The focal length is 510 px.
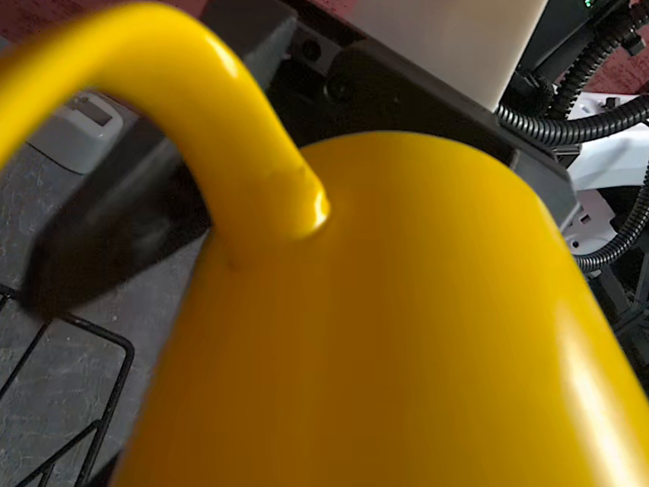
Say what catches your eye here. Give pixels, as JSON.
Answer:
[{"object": "mug", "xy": [380, 374]}]

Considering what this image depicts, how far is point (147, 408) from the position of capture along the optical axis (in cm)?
7.9

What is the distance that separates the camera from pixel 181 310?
0.292ft

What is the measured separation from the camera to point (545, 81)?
0.692 feet

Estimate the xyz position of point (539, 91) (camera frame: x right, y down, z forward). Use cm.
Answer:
(9.6, -6.3, 21.1)

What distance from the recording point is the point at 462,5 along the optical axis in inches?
4.88

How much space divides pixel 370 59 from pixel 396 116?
0.051 feet

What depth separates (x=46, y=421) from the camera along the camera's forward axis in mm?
418

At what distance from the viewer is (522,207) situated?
3.36 inches

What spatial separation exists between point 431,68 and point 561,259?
0.253 ft

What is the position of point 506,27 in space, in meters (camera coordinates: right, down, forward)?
(0.048, -0.053, 0.124)

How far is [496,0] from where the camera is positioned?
0.119 metres

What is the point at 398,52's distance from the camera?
14.1cm
